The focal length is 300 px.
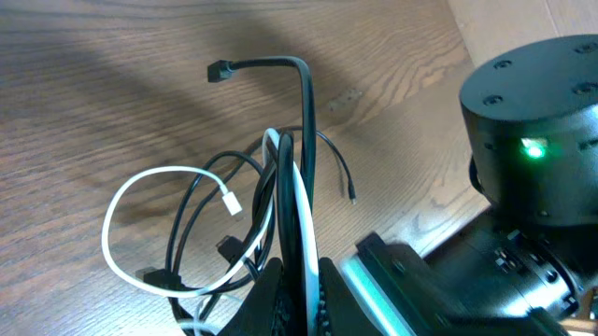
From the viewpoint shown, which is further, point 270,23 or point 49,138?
point 270,23

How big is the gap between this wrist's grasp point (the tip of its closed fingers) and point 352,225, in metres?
0.34

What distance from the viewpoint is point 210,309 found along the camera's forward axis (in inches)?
11.10

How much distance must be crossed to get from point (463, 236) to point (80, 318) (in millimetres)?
281

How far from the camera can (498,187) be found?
0.13 m

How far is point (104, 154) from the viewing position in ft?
0.86

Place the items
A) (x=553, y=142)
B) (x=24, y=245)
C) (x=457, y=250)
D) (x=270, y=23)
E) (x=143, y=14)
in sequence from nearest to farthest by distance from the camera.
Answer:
(x=553, y=142), (x=457, y=250), (x=24, y=245), (x=143, y=14), (x=270, y=23)

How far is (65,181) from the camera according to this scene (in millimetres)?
245

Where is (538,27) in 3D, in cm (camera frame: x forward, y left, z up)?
(65.5, -51.7, 30.7)

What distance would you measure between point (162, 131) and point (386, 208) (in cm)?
33.3

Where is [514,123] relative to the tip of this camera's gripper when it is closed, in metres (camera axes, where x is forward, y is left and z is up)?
(0.014, -0.078, 0.050)

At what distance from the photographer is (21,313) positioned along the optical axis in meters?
0.22

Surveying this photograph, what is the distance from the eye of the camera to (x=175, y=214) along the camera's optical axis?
28.9cm

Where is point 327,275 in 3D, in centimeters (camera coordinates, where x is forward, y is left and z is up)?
(7.9, -0.7, -2.8)

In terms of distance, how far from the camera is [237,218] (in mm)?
325

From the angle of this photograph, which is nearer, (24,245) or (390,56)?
(24,245)

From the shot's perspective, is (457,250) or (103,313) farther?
(103,313)

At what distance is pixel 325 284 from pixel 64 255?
0.831 feet

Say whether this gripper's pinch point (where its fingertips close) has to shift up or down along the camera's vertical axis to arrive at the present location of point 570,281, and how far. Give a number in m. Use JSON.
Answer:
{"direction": "down", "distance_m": 0.020}

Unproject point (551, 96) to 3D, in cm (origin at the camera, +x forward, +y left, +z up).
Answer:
(10.9, -9.1, 2.6)

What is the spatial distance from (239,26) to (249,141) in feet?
0.48

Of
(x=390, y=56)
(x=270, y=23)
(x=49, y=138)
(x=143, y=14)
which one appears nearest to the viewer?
(x=49, y=138)

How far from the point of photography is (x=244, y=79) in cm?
36.2

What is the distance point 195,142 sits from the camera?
314mm

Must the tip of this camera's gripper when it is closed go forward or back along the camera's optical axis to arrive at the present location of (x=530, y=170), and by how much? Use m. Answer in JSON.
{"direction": "forward", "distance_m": 0.022}

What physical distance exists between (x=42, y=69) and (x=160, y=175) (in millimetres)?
126

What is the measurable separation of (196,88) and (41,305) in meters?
0.23
